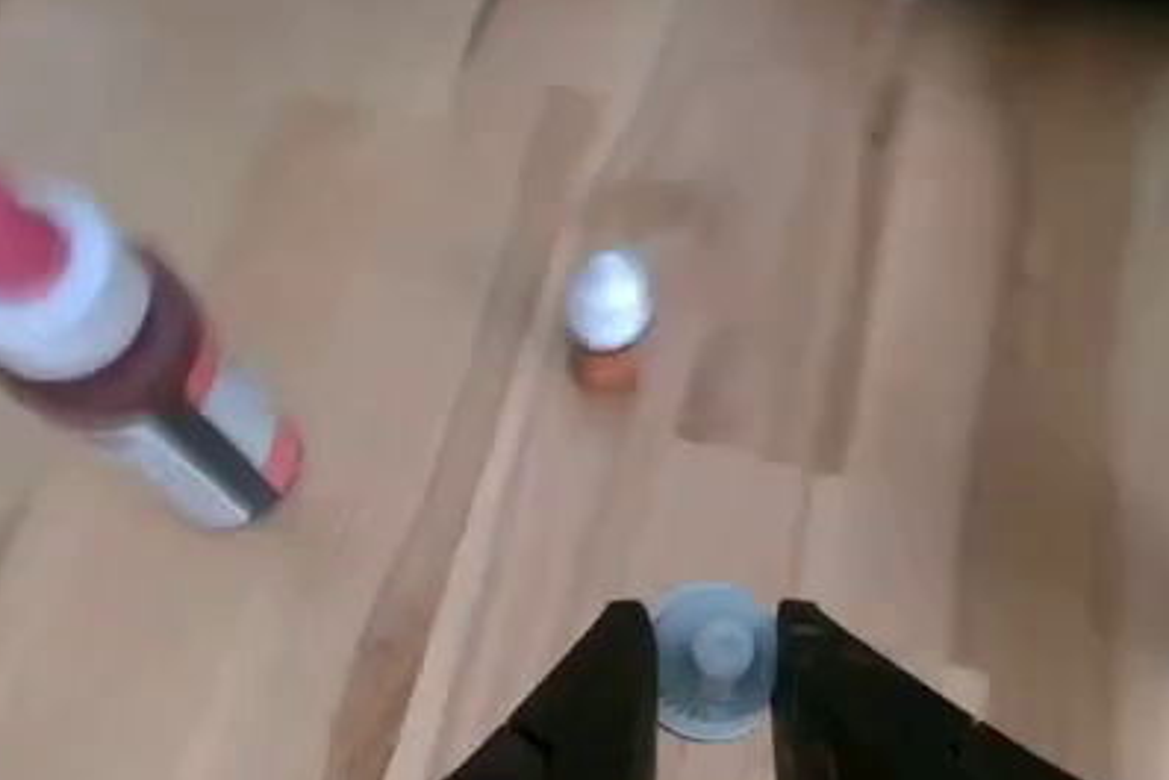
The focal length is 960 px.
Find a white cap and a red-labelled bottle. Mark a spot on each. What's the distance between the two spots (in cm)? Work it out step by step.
White cap: at (608, 295), depth ≈ 21.0 cm
Red-labelled bottle: at (72, 307), depth ≈ 14.5 cm
Offset in the image plane ≈ 8.2 cm
Depth offset = 21.0 - 14.5 = 6.5 cm
Straight-line distance = √(offset in the image plane² + depth offset²) = √(8.2² + 6.5²) = 10.5 cm
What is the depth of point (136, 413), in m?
0.166
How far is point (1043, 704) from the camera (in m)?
0.232
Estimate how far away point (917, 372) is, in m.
0.259
